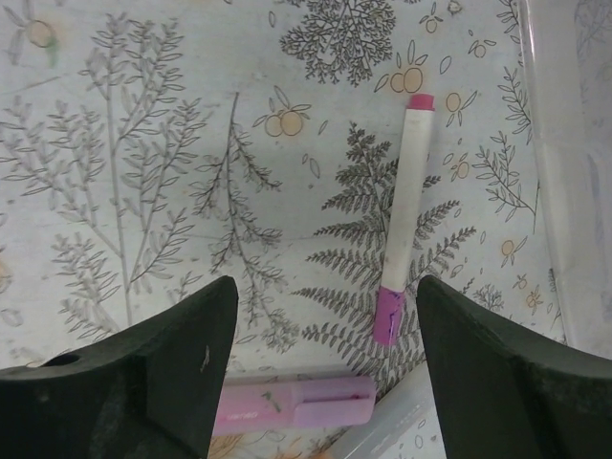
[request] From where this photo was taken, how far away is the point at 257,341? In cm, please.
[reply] 20.0
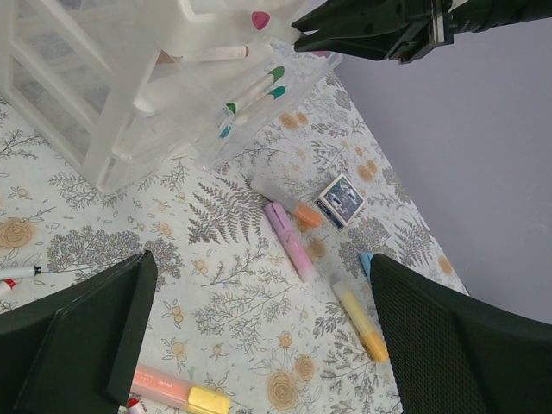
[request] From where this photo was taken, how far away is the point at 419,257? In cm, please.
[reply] 68.9
